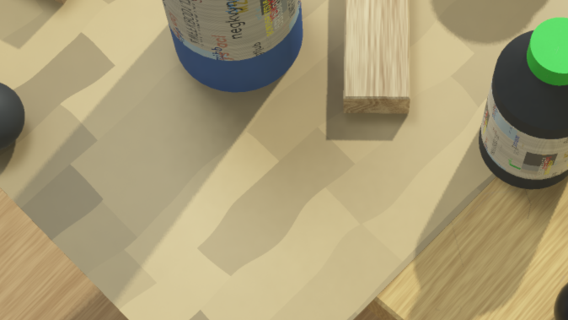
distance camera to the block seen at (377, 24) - 70.7 cm
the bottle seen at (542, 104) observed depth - 60.7 cm
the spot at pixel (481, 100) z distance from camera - 71.0 cm
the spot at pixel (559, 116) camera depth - 60.9 cm
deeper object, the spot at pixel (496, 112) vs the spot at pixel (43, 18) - the spot at pixel (43, 18)
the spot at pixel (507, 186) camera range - 69.0 cm
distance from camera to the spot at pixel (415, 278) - 67.2 cm
